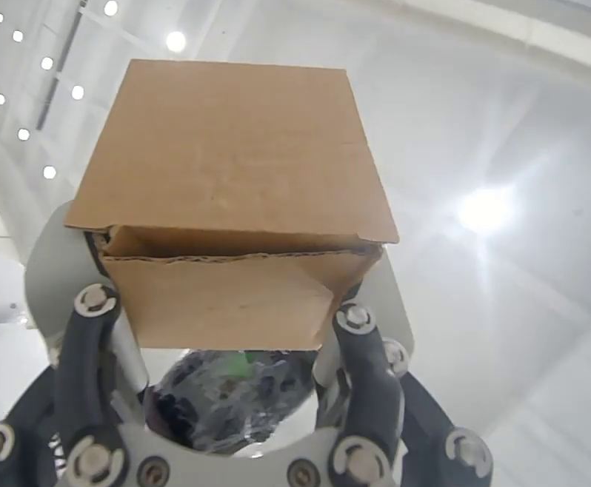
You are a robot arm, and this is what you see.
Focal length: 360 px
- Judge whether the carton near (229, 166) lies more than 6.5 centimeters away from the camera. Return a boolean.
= True
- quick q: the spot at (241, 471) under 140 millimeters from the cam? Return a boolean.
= True
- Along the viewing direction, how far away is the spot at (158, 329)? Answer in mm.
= 112
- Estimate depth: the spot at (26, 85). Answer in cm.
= 574.9
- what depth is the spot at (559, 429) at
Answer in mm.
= 3035
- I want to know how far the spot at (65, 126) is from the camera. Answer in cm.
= 581.2
